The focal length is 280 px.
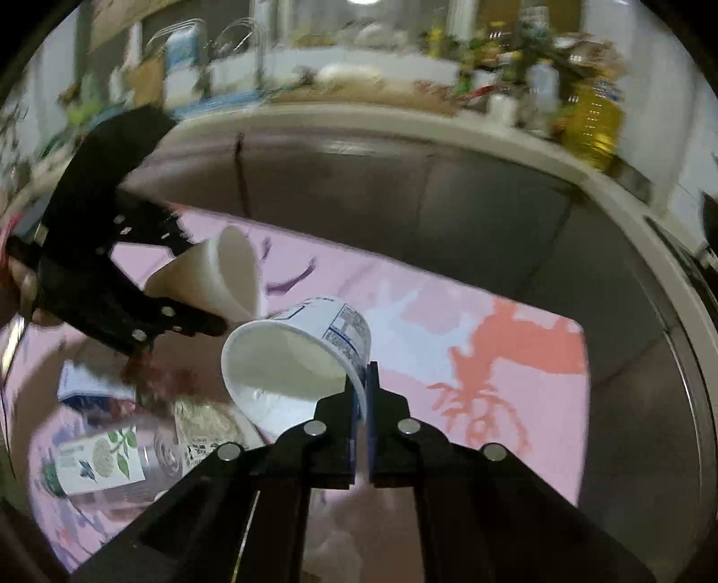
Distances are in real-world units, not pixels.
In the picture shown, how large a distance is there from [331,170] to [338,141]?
63 millimetres

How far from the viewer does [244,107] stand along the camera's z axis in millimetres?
427

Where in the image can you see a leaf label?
(102,462)

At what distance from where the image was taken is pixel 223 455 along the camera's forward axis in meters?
0.064

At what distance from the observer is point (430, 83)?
0.679 metres

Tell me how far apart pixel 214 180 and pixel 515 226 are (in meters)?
0.697

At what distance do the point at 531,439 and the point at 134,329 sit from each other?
0.971 ft

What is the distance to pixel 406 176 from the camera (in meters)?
0.500

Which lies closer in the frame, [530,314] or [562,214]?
[530,314]

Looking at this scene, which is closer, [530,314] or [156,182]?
[530,314]

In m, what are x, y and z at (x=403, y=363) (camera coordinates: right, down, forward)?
(0.037, 0.051, 0.236)

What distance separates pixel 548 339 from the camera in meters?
0.251

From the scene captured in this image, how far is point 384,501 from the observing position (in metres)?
0.162

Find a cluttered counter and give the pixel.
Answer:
(404,94)

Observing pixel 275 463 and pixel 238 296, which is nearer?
pixel 275 463

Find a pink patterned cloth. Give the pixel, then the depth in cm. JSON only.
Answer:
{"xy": [493, 359], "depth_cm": 24.2}

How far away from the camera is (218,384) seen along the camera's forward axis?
209 millimetres

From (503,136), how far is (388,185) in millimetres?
278

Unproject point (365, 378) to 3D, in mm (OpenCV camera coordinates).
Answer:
(2, 31, 114)

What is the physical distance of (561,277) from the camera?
540 millimetres
